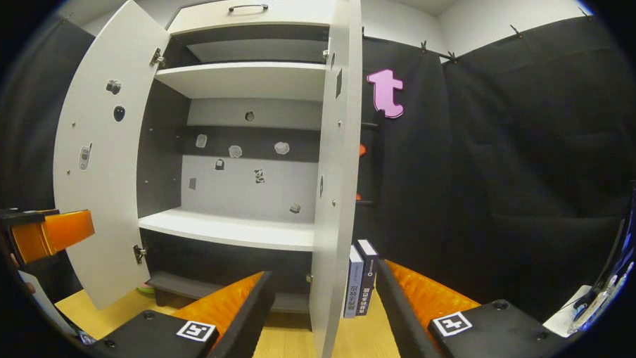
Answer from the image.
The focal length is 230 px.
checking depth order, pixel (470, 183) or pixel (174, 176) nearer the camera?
pixel (174, 176)
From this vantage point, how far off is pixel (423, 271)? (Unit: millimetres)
973
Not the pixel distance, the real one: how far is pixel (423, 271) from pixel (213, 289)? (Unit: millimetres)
978
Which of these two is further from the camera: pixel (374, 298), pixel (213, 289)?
pixel (374, 298)
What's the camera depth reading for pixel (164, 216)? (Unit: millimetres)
521
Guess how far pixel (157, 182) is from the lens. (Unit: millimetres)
544
